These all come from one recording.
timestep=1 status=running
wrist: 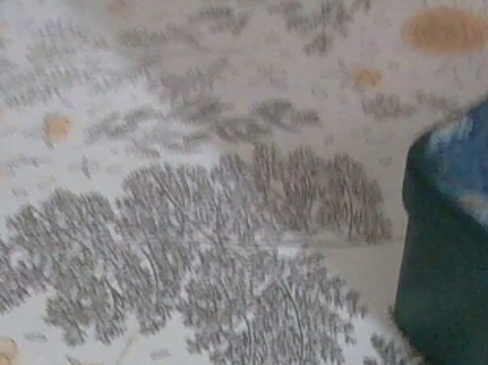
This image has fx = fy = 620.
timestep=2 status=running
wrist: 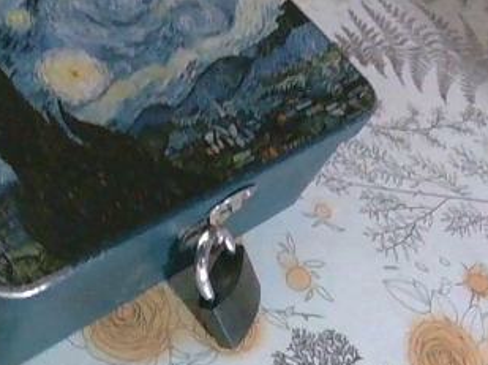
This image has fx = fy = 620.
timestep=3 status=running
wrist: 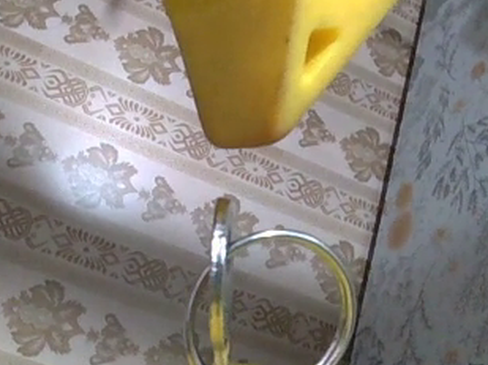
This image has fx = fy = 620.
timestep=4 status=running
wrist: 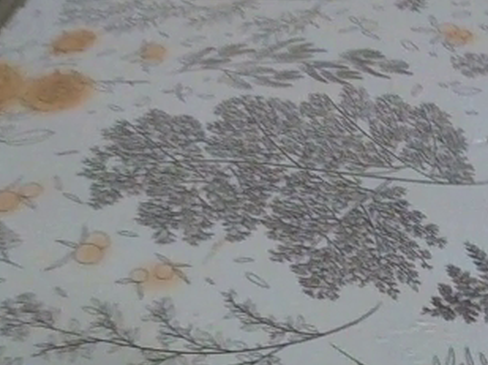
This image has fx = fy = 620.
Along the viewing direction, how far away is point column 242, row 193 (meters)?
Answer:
0.241
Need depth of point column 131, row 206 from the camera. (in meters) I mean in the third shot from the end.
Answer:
0.182
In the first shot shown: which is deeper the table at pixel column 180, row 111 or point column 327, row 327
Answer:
table at pixel column 180, row 111
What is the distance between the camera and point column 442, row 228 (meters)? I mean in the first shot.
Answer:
0.148
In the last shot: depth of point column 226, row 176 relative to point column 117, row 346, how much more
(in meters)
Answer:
0.047
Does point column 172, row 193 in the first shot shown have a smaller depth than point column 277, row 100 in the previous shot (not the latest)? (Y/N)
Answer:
N
